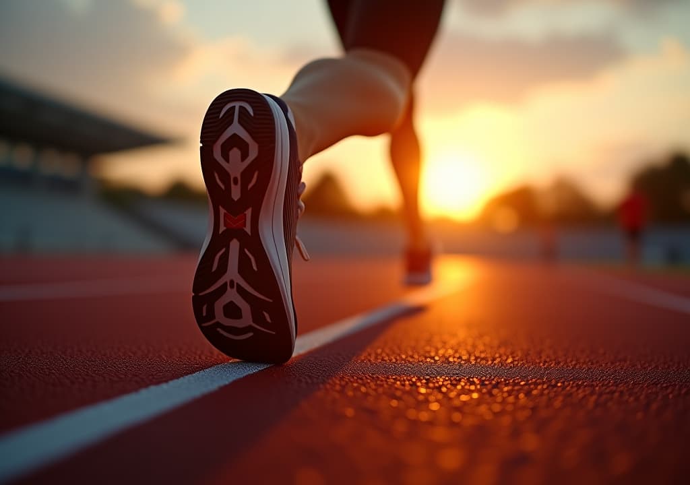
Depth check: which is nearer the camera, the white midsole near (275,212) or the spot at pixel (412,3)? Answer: The white midsole near (275,212) is closest.
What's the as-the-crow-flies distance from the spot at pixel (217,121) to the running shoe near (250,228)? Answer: I'd say 11.4 centimetres.
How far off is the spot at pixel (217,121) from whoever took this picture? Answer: That's 82.1 centimetres.
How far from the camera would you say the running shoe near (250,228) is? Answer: Estimated at 81.1 centimetres.
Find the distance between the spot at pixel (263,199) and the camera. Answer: It's 81.7 centimetres away.
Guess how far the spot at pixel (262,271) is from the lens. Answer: The camera is 80.0 centimetres from the spot at pixel (262,271).
